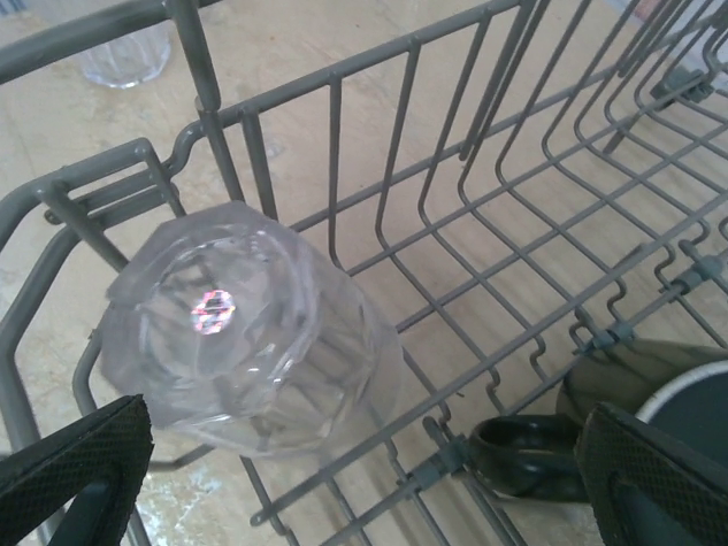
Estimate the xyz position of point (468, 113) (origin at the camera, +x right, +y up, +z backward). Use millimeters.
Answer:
(80, 122, -345)

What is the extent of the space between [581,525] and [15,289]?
1.110 feet

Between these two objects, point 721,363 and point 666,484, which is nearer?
point 666,484

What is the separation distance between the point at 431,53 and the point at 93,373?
1.097ft

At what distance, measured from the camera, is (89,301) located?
260 mm

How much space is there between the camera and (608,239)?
1.007 feet

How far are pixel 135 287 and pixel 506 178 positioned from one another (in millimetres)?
268

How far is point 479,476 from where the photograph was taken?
0.576ft

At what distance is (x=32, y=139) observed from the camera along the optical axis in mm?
303

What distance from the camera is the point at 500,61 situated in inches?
6.81

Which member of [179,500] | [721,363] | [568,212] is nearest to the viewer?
[721,363]

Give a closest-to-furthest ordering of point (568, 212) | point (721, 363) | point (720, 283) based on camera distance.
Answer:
point (721, 363)
point (720, 283)
point (568, 212)

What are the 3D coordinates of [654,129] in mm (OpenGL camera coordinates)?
(230, 114, -356)

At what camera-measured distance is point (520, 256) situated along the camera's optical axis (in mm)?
253

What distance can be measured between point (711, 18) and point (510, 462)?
1.015 ft

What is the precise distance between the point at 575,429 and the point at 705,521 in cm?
14.6

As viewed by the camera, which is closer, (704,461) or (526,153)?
(704,461)

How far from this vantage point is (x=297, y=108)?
1.091ft

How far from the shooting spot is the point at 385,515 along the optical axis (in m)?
0.227

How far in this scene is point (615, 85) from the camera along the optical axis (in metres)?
0.372

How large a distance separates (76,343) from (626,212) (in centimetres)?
34.6

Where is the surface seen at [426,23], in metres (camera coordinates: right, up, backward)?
(0.053, 0.213, -0.384)
